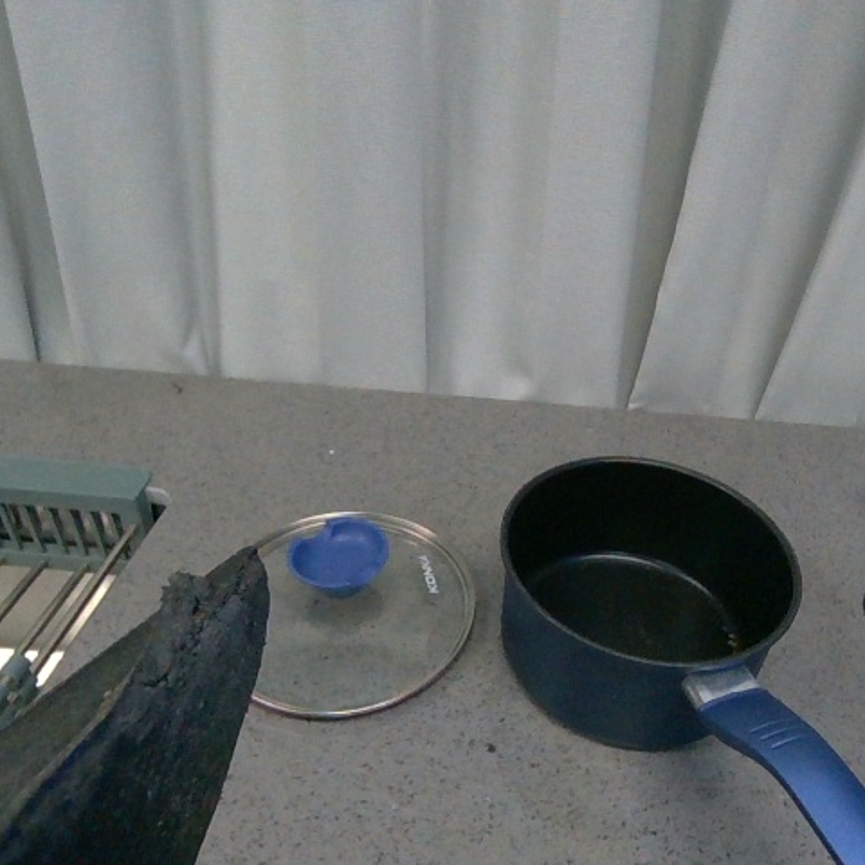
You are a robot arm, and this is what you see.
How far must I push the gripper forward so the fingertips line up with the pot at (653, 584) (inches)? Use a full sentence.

The forward distance from the fingertips along the gripper's axis to the pot at (653, 584) is 12.2 inches.

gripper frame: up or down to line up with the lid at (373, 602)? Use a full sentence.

To aim directly at the lid at (373, 602), the end effector must shift, in its own frame, down.

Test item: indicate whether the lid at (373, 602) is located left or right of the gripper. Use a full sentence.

For alignment with the lid at (373, 602), the direction of travel is left.

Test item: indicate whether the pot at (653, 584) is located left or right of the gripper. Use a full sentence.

Compared with the jaws, the pot at (653, 584) is off to the right.

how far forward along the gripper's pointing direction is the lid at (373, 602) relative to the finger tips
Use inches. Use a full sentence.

Projected onto the approach axis, the distance from the fingertips to the lid at (373, 602) comes to 11.2 inches.

